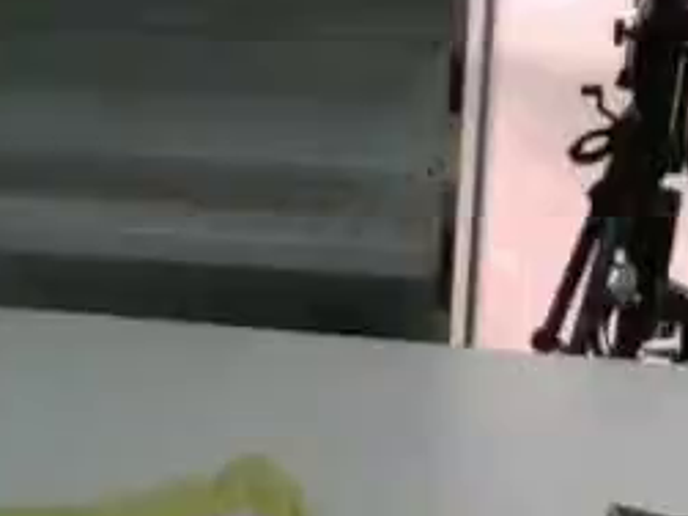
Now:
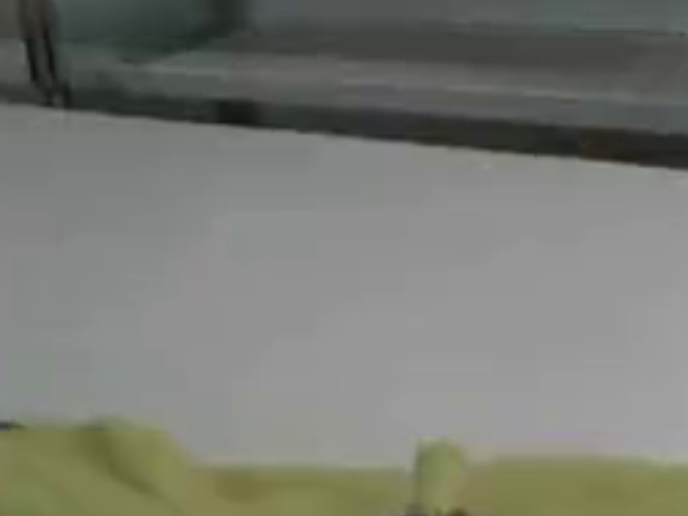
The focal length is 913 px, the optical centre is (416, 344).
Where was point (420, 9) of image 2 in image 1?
[125, 142]
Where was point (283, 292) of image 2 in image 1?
out of view
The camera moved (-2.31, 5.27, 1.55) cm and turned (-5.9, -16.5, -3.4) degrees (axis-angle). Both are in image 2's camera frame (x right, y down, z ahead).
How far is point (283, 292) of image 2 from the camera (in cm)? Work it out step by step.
In image 1: out of view, so can't triangulate
Depth by eye ≈ 48.8 cm
